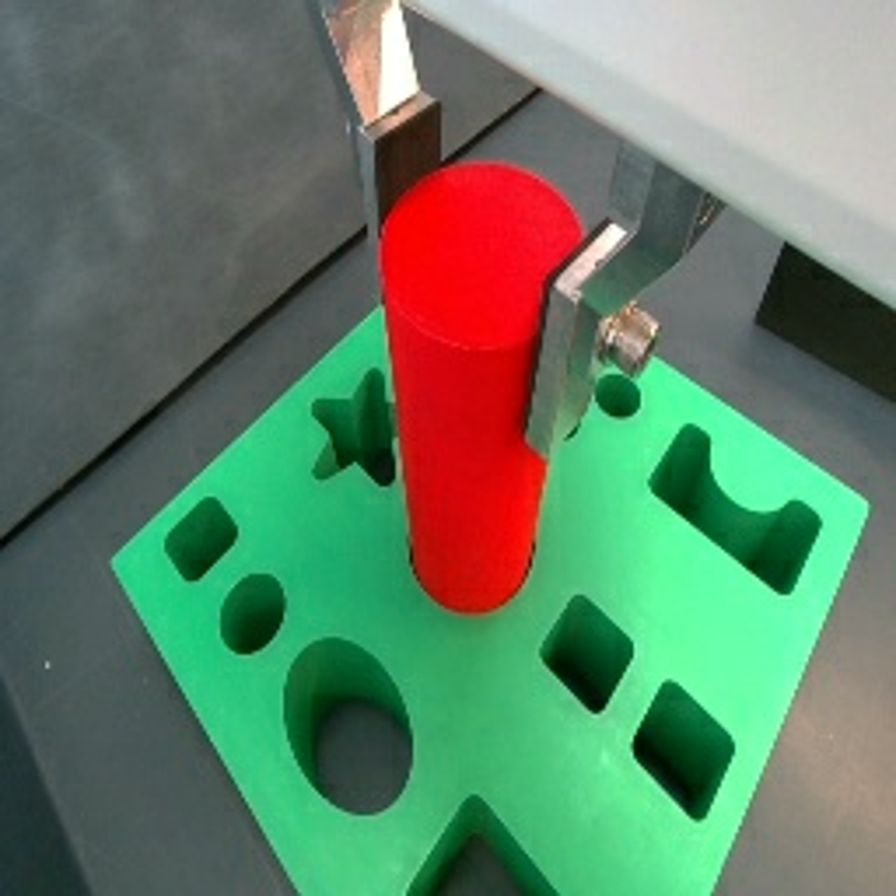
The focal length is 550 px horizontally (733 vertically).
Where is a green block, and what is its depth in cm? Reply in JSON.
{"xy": [614, 726], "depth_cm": 19.1}
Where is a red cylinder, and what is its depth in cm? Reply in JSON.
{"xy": [467, 257], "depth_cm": 13.1}
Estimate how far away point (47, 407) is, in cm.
31.3
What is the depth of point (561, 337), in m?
0.12
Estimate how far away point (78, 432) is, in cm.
32.1
